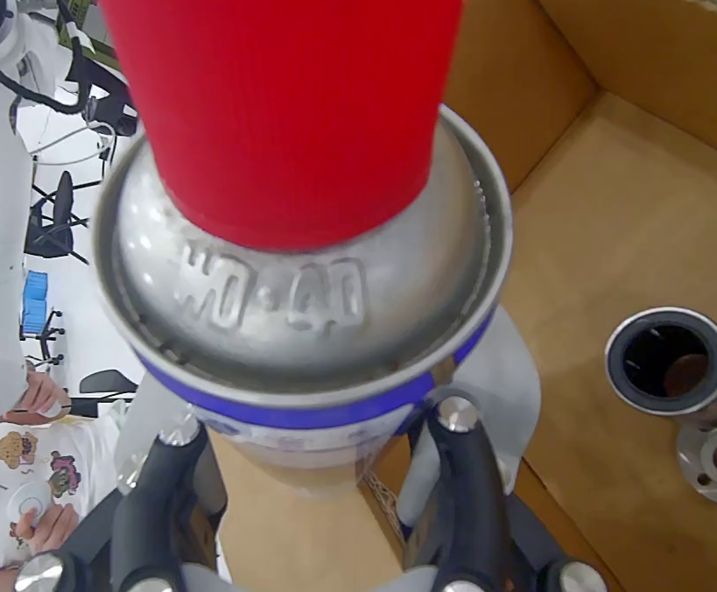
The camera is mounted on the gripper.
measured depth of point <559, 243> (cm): 30.6
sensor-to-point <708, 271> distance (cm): 24.4
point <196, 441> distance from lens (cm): 8.7
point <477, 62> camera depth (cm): 23.2
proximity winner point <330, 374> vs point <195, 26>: point <195, 26>
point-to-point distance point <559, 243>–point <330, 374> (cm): 28.5
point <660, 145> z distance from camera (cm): 26.8
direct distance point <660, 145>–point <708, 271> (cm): 8.4
